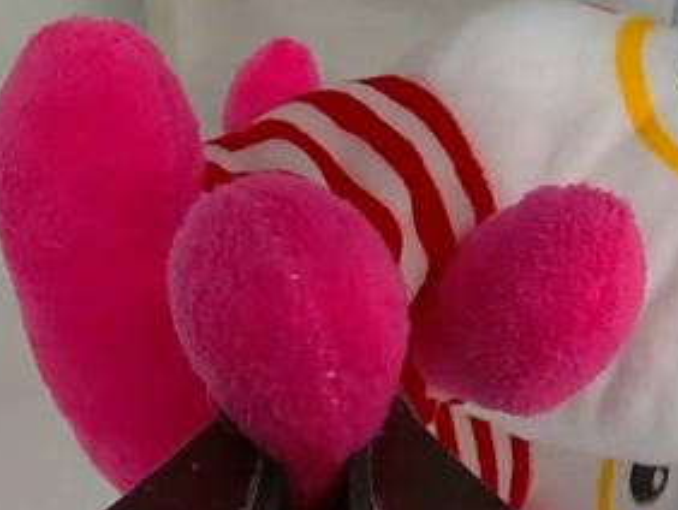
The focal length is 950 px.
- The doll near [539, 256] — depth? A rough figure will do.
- roughly 5 inches
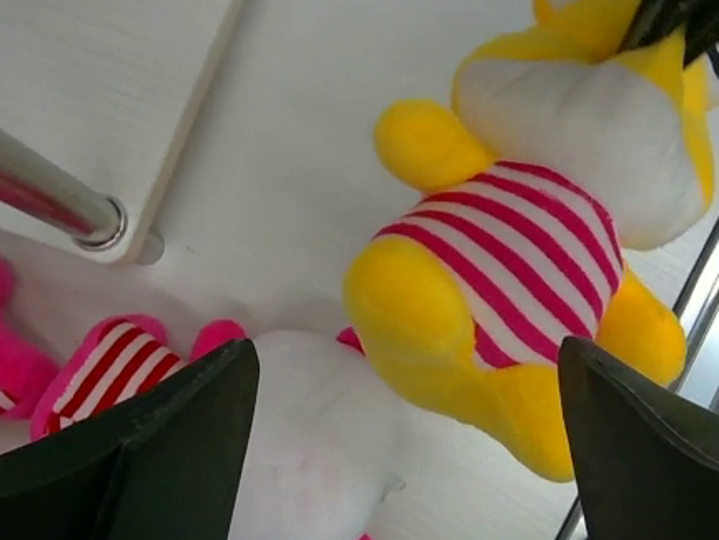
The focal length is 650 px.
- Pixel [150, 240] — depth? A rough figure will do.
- roughly 15 inches
